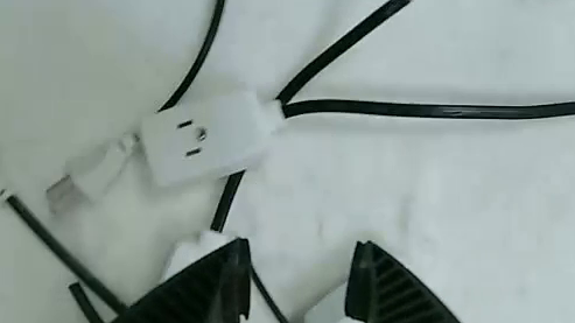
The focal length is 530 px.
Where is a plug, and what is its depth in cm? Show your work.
Position in the image: (214, 138)
Endpoints: (146, 156), (283, 119)
Size in pixels = √((283 - 146)² + (156 - 119)²) = 142 px
True size ≈ 5.9 cm
Distance from the camera = focal length · true size / size in pixels = 530 · 5.9 / 142 = 22.0 cm
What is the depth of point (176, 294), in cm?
11.1
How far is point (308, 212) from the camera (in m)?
0.22
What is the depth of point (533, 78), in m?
0.20
